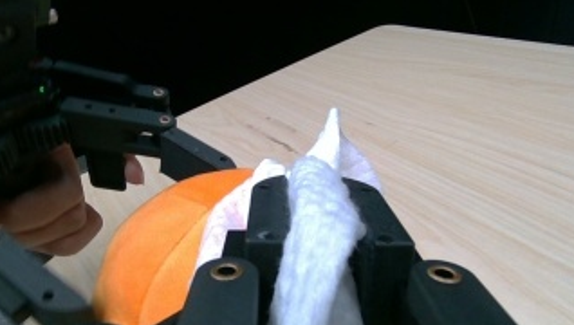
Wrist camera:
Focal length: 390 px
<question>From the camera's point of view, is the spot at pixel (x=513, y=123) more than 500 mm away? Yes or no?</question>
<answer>No</answer>
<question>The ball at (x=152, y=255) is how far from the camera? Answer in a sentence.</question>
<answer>The camera depth at the ball at (x=152, y=255) is 105 mm.</answer>
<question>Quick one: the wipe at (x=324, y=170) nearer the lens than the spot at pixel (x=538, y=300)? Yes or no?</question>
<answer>Yes</answer>
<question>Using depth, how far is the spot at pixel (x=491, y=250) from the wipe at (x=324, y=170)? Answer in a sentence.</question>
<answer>The estimated distance from the wipe at (x=324, y=170) to the spot at pixel (x=491, y=250) is 199 mm.</answer>
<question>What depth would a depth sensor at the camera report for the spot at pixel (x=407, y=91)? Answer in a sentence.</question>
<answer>As far as I can tell, the spot at pixel (x=407, y=91) is 448 mm from the camera.</answer>
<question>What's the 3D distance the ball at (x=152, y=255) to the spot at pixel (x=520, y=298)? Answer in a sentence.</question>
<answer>The Euclidean distance from the ball at (x=152, y=255) to the spot at pixel (x=520, y=298) measures 203 mm.</answer>
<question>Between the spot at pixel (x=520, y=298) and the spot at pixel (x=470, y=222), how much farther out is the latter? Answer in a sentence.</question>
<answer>Relative to the spot at pixel (x=520, y=298), the spot at pixel (x=470, y=222) is further back by 53 mm.</answer>
